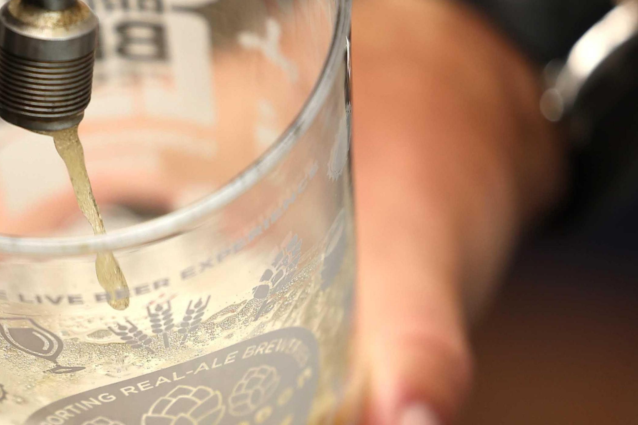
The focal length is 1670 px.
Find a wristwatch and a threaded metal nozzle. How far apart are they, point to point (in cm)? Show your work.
Wristwatch: at (543, 28), depth ≈ 37.1 cm
Threaded metal nozzle: at (44, 65), depth ≈ 21.3 cm
Offset across the image ≈ 10.5 cm
Depth offset = 37.1 - 21.3 = 15.8 cm
Total distance = sqrt(offset across the image^2 + depth offset^2) = sqrt(10.5^2 + 15.8^2) = 19.0 cm
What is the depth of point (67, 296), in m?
0.207
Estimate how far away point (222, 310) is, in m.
0.214
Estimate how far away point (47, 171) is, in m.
0.281
